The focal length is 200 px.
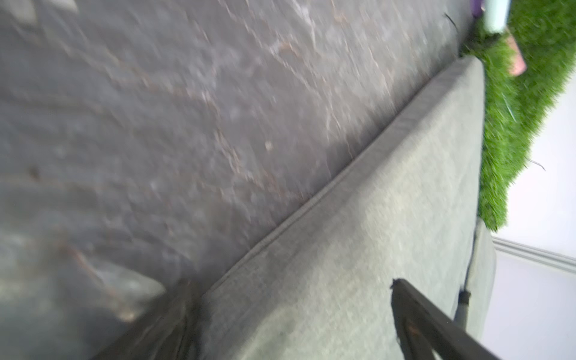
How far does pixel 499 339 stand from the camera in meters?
0.596

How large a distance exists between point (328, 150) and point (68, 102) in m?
0.126

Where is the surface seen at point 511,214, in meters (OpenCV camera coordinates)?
(0.648, 0.101, 0.585)

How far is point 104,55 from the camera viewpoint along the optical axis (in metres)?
0.070

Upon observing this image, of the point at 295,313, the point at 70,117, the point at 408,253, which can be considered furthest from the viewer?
the point at 408,253

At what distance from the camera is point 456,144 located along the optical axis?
0.676ft

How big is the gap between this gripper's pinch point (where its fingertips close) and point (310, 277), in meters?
0.012

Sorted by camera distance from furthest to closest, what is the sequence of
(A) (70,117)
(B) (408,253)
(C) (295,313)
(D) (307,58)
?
(B) (408,253) → (D) (307,58) → (C) (295,313) → (A) (70,117)

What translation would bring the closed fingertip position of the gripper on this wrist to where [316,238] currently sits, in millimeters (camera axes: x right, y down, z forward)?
(15, -19, 14)

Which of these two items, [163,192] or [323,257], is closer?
[163,192]

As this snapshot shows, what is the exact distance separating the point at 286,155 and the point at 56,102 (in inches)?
3.65

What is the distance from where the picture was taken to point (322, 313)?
0.104 m

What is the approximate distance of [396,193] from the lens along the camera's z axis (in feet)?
0.470

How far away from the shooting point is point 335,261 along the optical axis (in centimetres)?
11.0

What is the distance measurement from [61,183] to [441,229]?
0.890 feet

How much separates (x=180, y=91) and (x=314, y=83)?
78 millimetres

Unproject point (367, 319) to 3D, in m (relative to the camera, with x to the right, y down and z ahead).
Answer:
(0.050, 0.085, 0.128)

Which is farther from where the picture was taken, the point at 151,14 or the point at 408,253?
the point at 408,253

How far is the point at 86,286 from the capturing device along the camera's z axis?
7.3cm

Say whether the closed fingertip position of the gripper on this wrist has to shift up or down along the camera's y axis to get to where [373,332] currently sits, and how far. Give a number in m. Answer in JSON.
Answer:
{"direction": "down", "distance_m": 0.045}

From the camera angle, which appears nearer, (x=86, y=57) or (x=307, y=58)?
(x=86, y=57)

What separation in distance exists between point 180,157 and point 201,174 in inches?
0.44

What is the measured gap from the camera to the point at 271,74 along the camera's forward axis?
0.109 meters

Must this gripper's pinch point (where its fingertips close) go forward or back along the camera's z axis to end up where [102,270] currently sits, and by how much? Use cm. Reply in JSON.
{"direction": "back", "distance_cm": 2.0}

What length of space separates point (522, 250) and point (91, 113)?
3.409 feet

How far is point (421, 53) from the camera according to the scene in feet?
0.680

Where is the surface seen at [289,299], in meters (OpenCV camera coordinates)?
(0.001, 0.053, 0.094)
